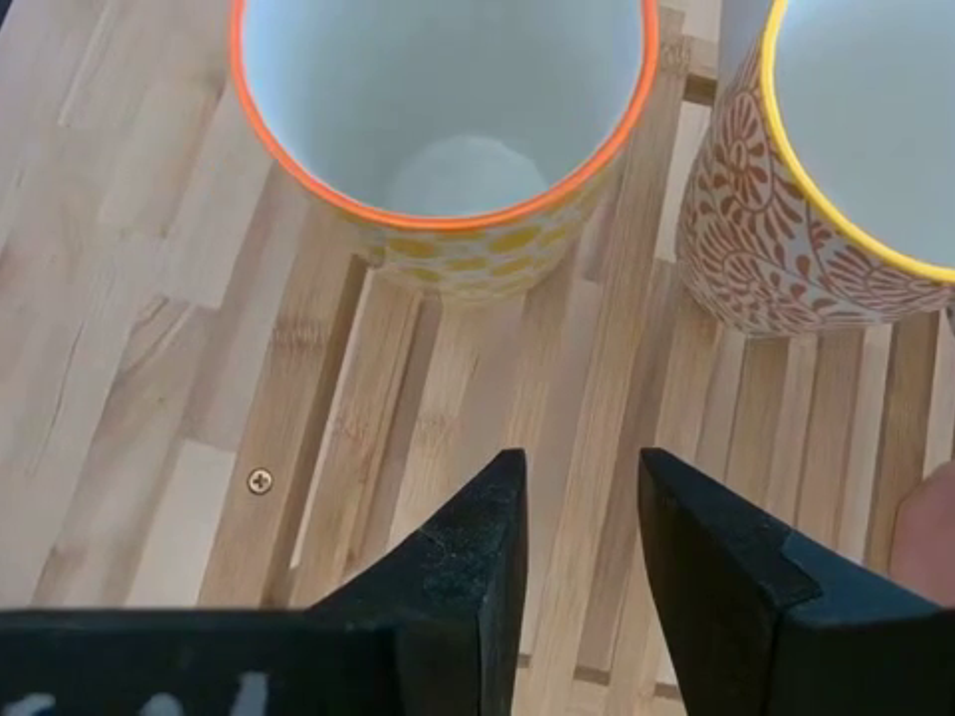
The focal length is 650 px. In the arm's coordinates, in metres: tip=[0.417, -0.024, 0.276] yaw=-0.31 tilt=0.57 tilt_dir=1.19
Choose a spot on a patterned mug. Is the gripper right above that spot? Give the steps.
Patterned mug: pixel (924, 166)
Spot straight below the gripper: (541, 483)
Gap right in the image: about 0.081 m
Gap up in the image: about 0.069 m
Image right, in the arm's axes = (cos(yaw), sin(yaw)) = (cos(-0.31), sin(-0.31)) = (0.952, -0.305)
Image up, in the arm's axes = (-sin(yaw), cos(yaw)) = (0.305, 0.952)
Move = gap right * image right + gap up * image up = 0.081 * (0.952, -0.305) + 0.069 * (0.305, 0.952) = (0.098, 0.041) m
Target = tip + move = (0.417, -0.024) + (0.098, 0.041) = (0.515, 0.017) m
Distance to move = sqrt(0.098^2 + 0.041^2) = 0.106 m
Lined up (within 0.02 m)? 0.106 >= 0.02, so no
